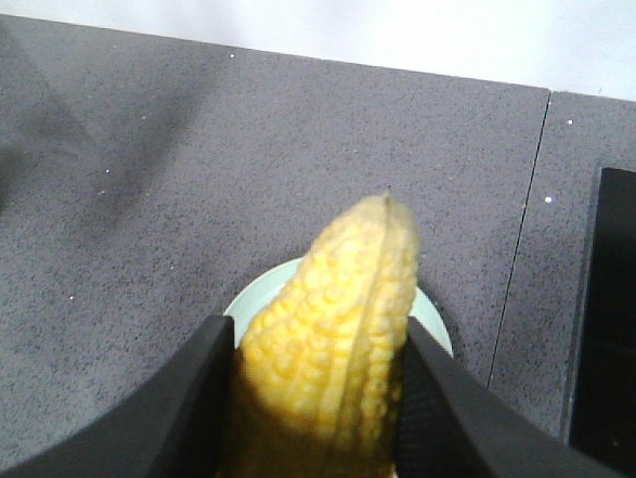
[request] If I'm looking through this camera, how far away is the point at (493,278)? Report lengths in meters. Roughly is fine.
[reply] 0.47 m
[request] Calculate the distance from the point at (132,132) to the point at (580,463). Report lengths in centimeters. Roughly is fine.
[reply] 63 cm
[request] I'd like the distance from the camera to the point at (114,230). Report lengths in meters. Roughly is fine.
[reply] 0.55 m
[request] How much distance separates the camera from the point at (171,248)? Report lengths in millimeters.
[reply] 529 mm
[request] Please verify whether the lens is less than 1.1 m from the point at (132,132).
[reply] Yes
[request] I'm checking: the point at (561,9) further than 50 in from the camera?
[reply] No
